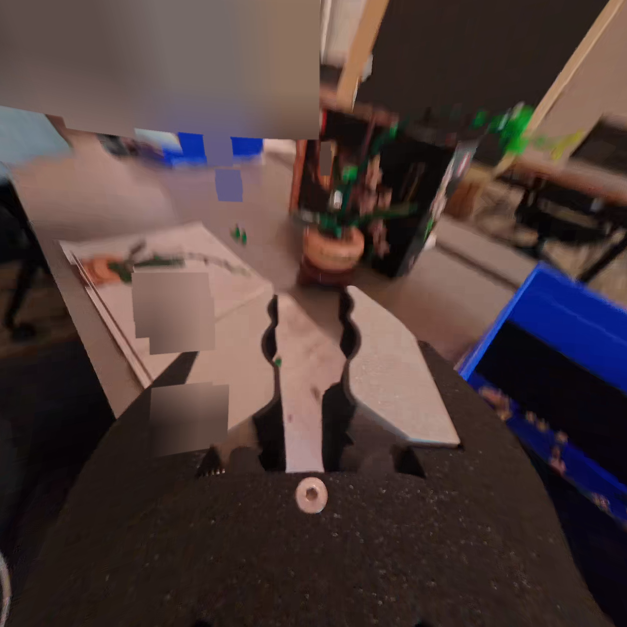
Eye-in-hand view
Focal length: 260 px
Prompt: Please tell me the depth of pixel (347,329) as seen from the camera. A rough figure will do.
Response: approx. 4 in

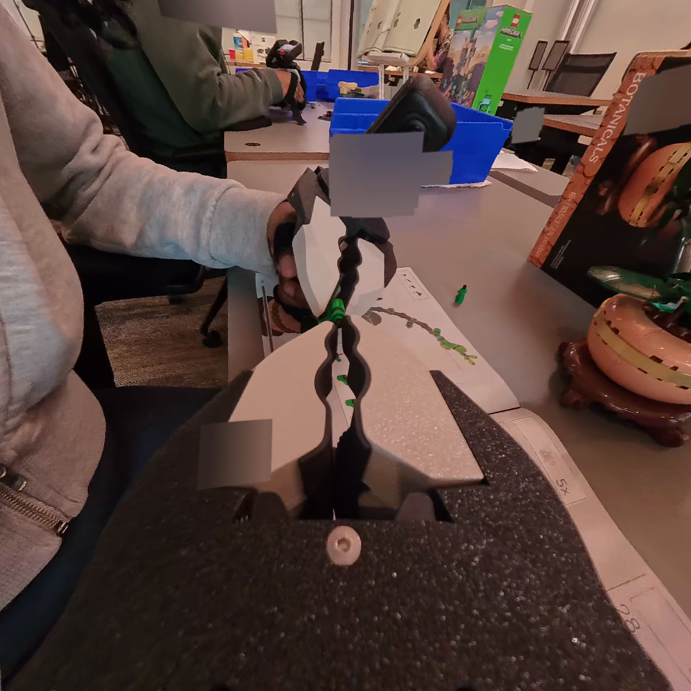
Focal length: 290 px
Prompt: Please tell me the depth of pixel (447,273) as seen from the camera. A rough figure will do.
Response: approx. 13 in

